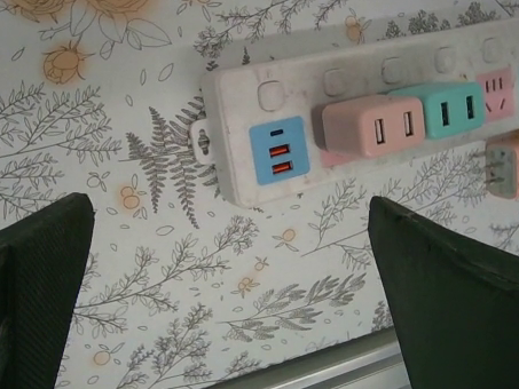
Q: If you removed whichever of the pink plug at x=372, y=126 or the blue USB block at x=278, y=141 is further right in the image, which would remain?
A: The blue USB block.
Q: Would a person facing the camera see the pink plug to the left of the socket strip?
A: Yes.
